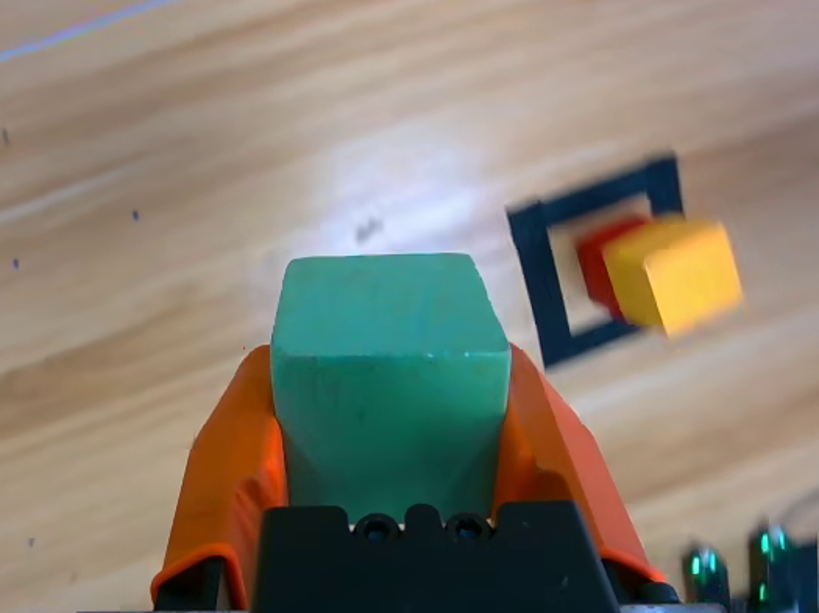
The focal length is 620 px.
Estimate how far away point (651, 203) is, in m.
0.350
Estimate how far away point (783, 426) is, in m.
0.408
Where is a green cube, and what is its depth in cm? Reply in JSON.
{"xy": [386, 361], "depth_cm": 10.2}
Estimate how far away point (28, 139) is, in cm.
30.0
